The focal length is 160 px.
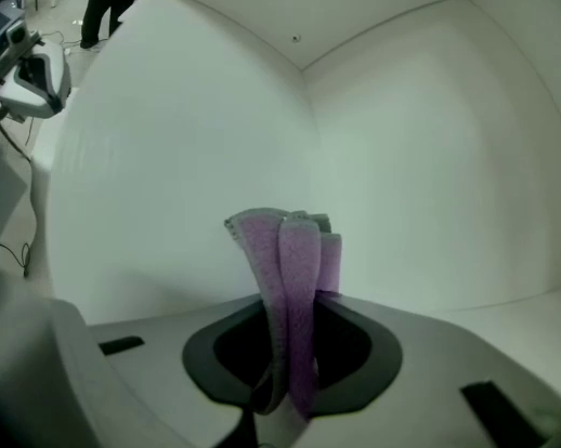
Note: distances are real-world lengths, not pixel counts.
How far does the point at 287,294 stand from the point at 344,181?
0.556 feet

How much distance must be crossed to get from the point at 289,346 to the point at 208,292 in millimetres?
62

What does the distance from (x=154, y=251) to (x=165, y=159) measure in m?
0.055

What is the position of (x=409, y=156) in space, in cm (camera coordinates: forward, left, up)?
(14.0, -14.3, 7.4)

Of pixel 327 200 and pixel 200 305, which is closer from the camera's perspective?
pixel 200 305

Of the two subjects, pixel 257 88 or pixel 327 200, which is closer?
pixel 257 88

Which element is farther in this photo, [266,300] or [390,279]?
[390,279]

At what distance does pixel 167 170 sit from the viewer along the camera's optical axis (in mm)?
87

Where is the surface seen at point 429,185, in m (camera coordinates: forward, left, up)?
(0.131, -0.157, 0.039)

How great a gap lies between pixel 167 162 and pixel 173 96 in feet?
0.177

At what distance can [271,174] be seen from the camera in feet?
0.476

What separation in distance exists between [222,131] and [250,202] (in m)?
0.062

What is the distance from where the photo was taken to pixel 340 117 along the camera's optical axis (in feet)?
0.628

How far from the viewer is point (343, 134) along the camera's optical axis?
192mm

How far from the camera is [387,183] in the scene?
16.4 cm

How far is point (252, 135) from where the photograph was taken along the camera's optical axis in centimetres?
13.6

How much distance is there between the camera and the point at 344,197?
0.670 feet

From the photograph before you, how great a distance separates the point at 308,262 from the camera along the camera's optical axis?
9.5cm

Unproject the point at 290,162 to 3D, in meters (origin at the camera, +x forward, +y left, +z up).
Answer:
(0.165, -0.010, 0.065)

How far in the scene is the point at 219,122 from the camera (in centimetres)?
11.4

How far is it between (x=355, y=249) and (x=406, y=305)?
97 millimetres

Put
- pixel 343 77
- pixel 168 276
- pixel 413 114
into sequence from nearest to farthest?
pixel 168 276 < pixel 413 114 < pixel 343 77

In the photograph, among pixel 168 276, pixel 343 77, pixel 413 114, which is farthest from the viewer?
pixel 343 77
